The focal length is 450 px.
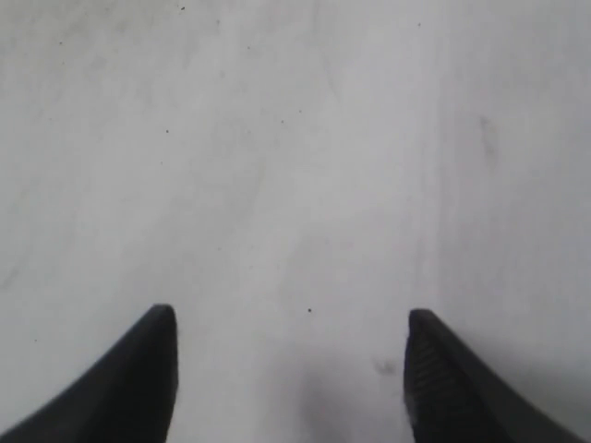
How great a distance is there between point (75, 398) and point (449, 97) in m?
0.123

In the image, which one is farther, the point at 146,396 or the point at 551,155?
the point at 551,155

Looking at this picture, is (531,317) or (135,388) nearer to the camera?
(135,388)

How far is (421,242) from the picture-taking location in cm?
13.2

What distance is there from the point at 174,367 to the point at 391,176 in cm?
8.0

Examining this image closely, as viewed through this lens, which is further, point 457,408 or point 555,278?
point 555,278

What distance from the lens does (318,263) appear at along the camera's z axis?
141mm

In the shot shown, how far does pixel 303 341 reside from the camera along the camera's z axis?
0.137 meters

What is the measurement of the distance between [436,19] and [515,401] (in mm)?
117

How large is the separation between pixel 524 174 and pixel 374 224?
44 millimetres

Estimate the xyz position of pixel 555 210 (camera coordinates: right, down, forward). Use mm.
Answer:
(68, 2, 123)

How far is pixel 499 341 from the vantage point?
12.0 cm

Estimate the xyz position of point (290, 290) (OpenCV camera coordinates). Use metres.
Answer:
(-0.003, 0.027, 0.143)

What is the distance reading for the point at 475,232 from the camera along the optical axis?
0.128 m

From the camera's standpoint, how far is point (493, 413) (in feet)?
0.239

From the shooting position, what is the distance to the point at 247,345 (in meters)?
0.143

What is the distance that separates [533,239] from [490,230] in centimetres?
1.1

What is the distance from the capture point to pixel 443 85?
142mm

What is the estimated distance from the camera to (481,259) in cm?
12.6

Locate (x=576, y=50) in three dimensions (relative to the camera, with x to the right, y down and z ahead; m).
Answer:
(0.080, -0.044, 0.133)

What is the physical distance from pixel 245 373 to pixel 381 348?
4.3 cm
